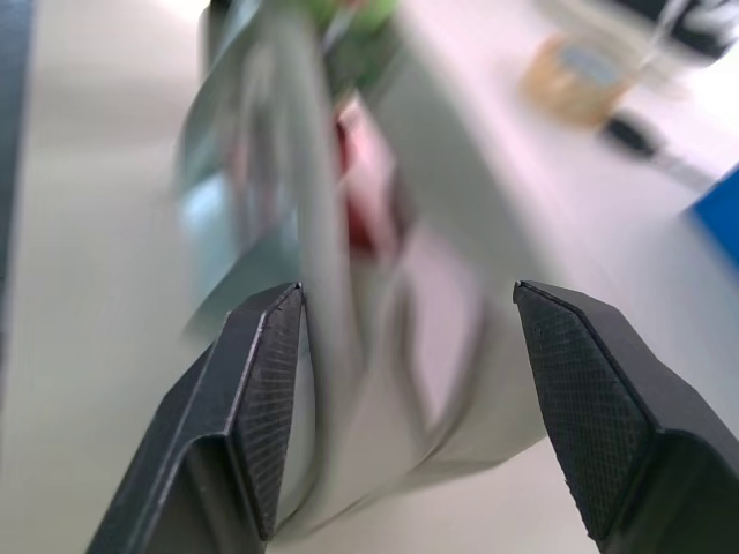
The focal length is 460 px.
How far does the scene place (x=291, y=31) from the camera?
0.137m

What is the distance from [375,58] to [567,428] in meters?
0.129

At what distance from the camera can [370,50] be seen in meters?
0.152

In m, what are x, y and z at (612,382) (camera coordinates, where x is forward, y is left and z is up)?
(0.064, -0.035, -0.015)

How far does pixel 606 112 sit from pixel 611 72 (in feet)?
0.132

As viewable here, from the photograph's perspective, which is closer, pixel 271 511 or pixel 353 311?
pixel 271 511

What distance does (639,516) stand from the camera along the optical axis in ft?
0.200

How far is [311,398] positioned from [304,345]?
0.012 metres

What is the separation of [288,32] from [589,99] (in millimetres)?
425

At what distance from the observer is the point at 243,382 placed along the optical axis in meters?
0.063

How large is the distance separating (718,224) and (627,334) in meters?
0.456

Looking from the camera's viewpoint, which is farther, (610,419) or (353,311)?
(353,311)

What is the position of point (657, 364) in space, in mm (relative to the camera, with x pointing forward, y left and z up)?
(65, -42, -13)

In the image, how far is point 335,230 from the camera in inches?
4.14

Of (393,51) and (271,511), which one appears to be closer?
(271,511)

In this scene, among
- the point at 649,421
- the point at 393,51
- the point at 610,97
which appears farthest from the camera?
the point at 610,97

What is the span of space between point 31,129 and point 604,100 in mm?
508

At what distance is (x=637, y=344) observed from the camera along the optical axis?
6.9 cm

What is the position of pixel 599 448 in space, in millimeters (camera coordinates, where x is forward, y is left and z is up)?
(67, -35, -25)

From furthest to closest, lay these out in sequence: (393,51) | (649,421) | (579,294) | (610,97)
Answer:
(610,97) → (393,51) → (579,294) → (649,421)

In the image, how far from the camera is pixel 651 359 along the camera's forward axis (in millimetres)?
66

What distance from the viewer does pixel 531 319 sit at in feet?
0.310

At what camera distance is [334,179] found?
112 mm
